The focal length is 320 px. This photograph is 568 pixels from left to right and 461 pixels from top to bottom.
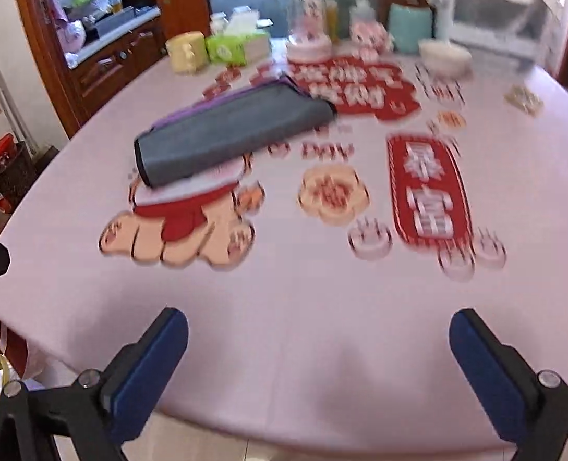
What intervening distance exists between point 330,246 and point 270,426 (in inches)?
7.34

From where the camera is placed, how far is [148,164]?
0.40 meters

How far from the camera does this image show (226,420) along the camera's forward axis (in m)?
0.23

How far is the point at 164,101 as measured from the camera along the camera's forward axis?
1.971 feet

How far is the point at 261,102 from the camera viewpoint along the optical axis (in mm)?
511

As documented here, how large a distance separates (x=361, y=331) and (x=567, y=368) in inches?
8.57

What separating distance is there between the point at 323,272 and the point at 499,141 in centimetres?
36.7

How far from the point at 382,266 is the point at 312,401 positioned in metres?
0.15

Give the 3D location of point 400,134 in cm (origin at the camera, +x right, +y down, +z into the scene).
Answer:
(17.1, -14.3, 43.6)

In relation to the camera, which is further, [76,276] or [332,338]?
[76,276]

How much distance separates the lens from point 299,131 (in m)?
0.45

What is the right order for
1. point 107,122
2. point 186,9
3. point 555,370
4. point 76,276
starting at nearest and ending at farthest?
point 555,370
point 76,276
point 107,122
point 186,9

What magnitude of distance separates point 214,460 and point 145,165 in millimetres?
882

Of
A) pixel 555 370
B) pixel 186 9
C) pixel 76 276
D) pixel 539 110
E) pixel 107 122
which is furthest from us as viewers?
pixel 186 9

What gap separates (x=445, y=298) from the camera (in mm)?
269

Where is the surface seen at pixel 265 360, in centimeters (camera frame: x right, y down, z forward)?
(-1.8, 11.2, 25.9)

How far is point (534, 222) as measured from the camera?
305mm

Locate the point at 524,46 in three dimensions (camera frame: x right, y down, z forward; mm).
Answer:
(538, -423, 478)

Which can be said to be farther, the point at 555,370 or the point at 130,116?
the point at 130,116

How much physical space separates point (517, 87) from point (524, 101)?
0.253 feet

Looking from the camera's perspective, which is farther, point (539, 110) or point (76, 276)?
point (539, 110)

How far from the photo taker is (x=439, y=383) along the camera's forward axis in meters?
0.22

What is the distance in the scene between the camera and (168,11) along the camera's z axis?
79.9cm
